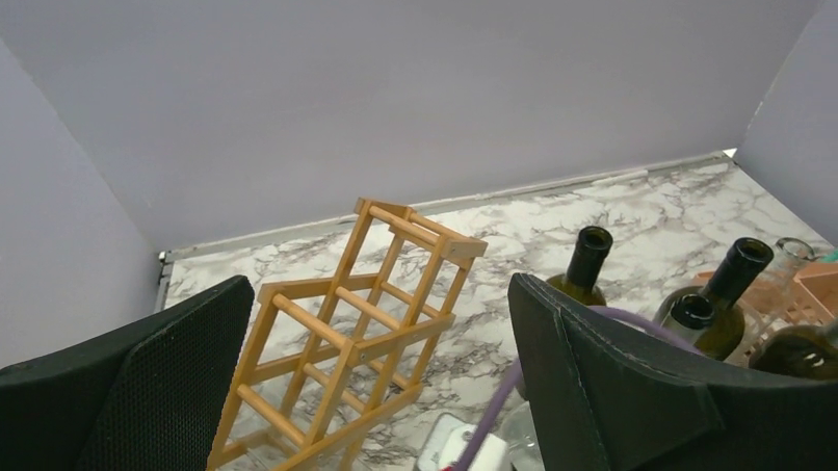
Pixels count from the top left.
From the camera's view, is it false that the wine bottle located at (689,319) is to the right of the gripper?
No
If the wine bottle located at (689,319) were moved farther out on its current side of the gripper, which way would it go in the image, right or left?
Right
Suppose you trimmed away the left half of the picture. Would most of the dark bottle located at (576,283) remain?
Yes
